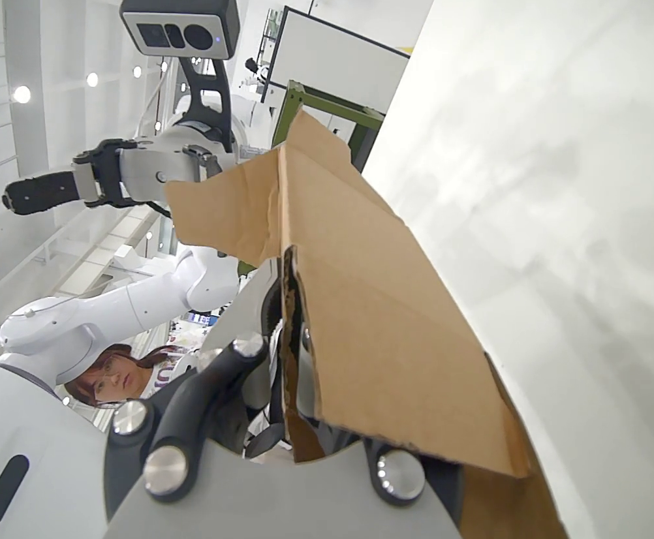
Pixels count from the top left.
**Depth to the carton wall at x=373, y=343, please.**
0.082m

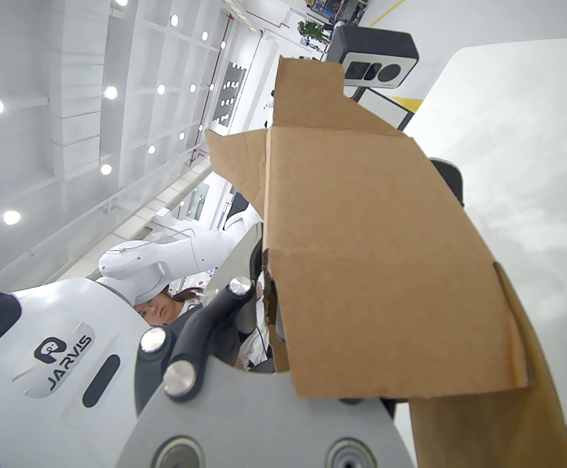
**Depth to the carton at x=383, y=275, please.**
0.071m

